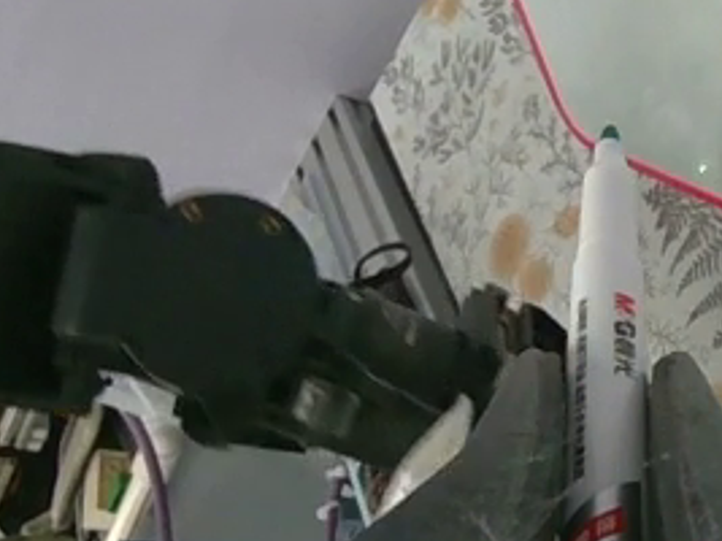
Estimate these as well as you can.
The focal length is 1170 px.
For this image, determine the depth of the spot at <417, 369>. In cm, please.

40.0 cm.

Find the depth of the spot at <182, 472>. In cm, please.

108.2 cm.

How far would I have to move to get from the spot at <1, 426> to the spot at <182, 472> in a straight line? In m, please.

0.600 m.

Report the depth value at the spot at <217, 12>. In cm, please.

90.1 cm.

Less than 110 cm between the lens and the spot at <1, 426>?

No.

